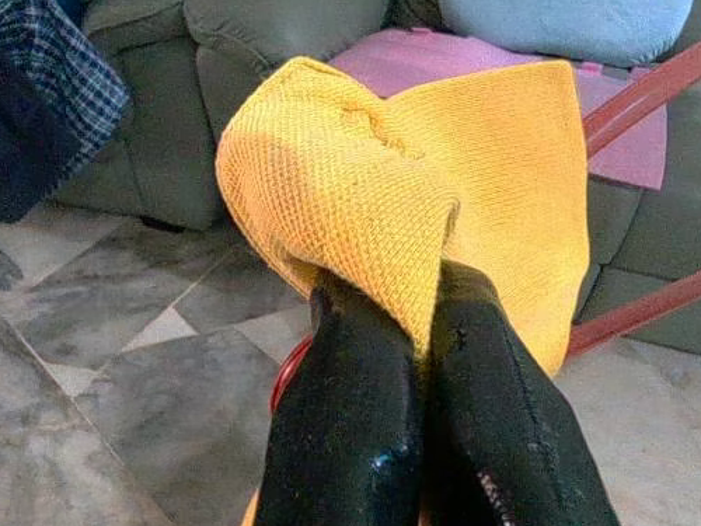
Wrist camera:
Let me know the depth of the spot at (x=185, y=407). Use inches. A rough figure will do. 39 in
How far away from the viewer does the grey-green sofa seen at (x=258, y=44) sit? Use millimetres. 909 mm
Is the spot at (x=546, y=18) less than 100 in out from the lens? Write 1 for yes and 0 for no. 1
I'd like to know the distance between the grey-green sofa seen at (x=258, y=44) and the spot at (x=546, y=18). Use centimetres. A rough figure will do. 54 cm
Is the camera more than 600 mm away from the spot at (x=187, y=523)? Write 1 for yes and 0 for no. 1
